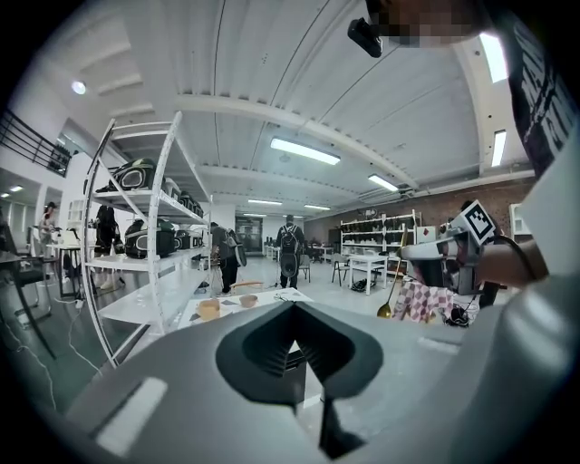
Let me know the depth of the cup at (209, 308).
(a) 1.30 metres
(b) 0.65 metres
(c) 0.33 metres
Answer: (b) 0.65 metres
If I'm looking through this camera, how far away is pixel (371, 209)?
(a) 4.46 metres
(b) 0.66 metres
(c) 2.36 metres
(d) 1.24 metres
Answer: (a) 4.46 metres
farther from camera: pixel (282, 209) or pixel (179, 264)?
(a) pixel (282, 209)
(b) pixel (179, 264)
Answer: (a) pixel (282, 209)
